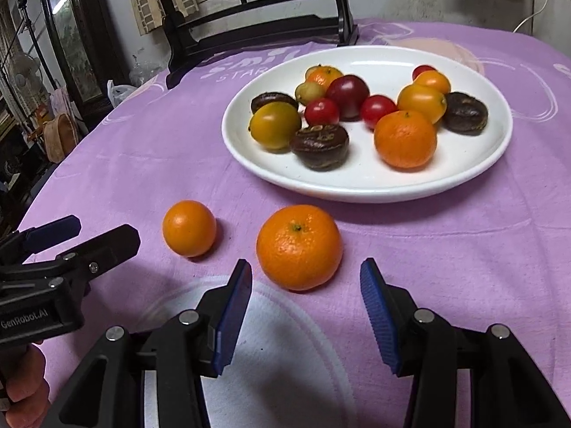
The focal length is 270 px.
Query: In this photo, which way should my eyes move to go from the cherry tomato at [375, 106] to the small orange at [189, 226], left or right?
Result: left
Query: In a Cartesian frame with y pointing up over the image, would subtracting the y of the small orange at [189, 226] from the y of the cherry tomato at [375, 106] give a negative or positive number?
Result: positive
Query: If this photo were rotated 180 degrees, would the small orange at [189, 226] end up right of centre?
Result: yes
